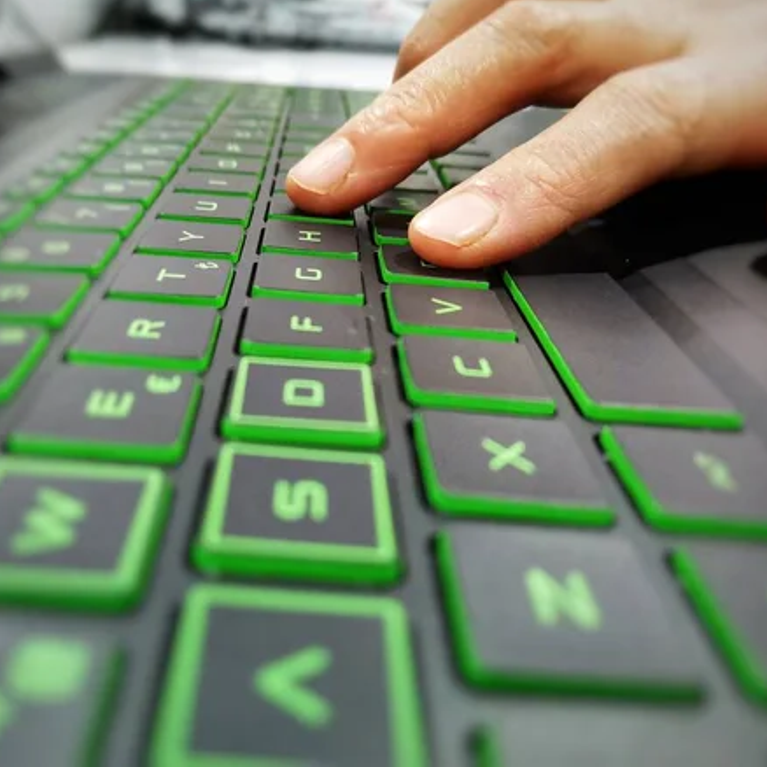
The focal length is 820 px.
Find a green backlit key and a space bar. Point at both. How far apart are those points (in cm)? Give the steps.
Green backlit key: pixel (559, 615), depth ≈ 6.1 cm
Space bar: pixel (617, 354), depth ≈ 8.9 cm
Difference in the image plane ≈ 2.5 cm
Depth difference = 8.9 - 6.1 = 2.8 cm
Total distance = √(difference in the image plane² + depth difference²) = √(2.5² + 2.8²) = 3.8 cm
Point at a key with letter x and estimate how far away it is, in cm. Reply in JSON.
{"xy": [506, 468], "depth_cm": 7.2}
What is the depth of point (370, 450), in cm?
7.4
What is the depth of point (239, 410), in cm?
7.6
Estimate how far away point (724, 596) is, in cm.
6.2
